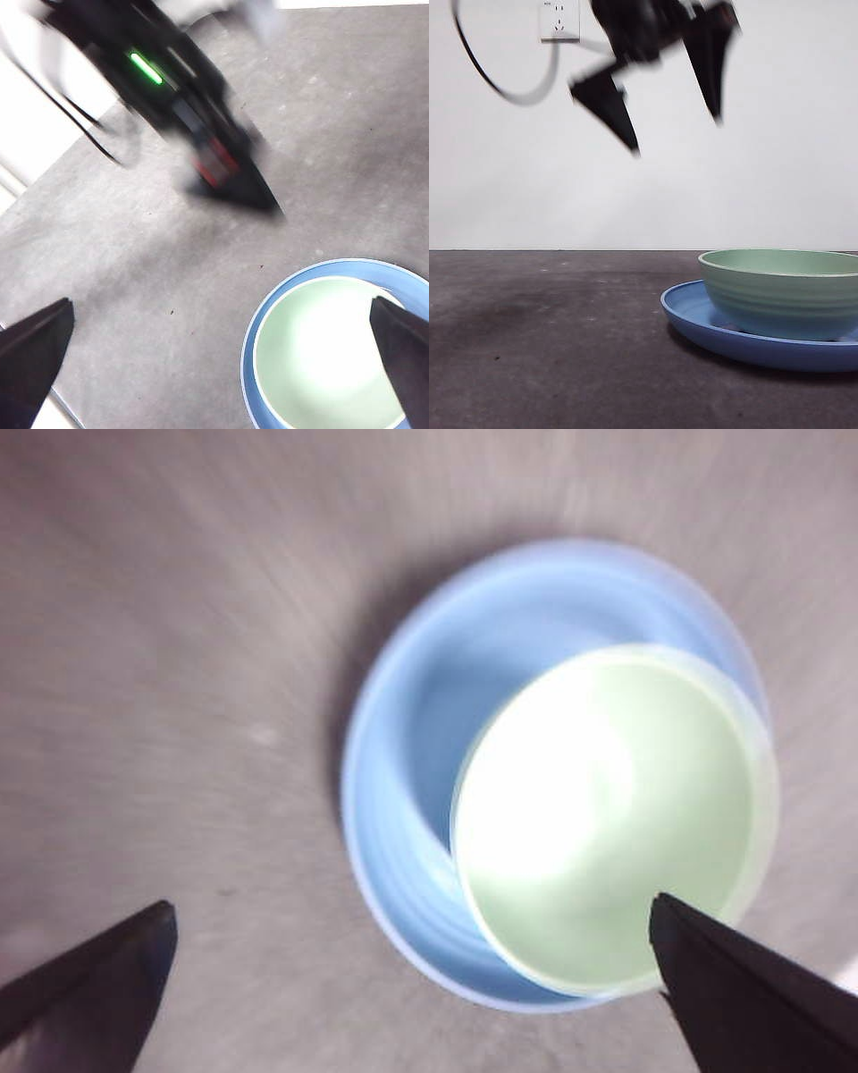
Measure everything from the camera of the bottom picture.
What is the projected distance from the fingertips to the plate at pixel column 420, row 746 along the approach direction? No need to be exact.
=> 16 cm or so.
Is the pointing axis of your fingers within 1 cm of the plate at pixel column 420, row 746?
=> Nope
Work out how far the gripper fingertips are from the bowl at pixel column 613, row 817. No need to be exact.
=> About 20 cm straight-line.
